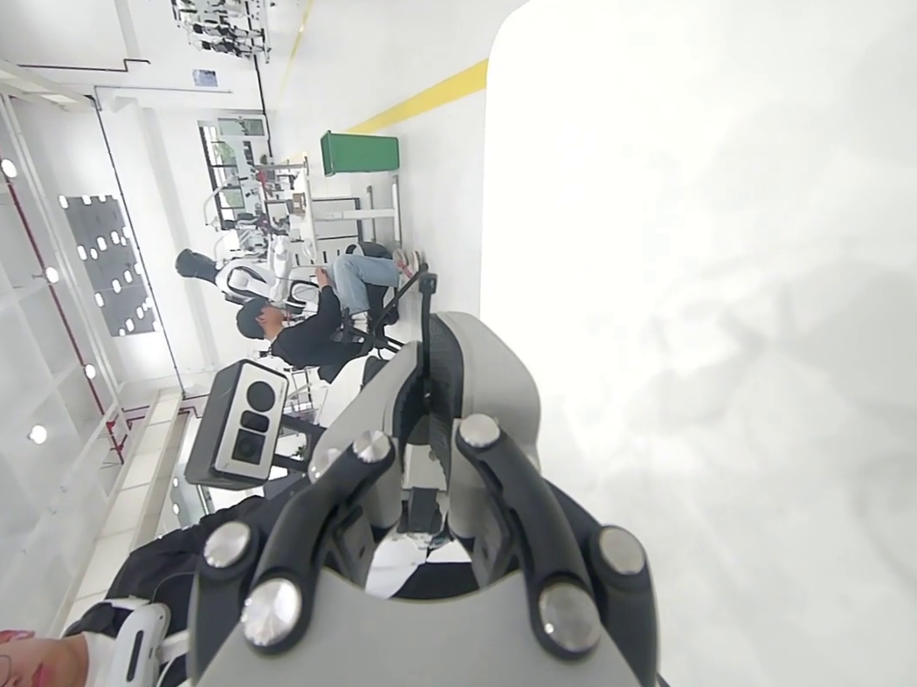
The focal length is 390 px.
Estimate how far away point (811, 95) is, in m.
0.202
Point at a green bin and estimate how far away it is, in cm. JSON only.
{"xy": [341, 151], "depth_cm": 241.9}
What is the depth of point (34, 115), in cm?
504.9
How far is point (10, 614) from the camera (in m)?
3.686
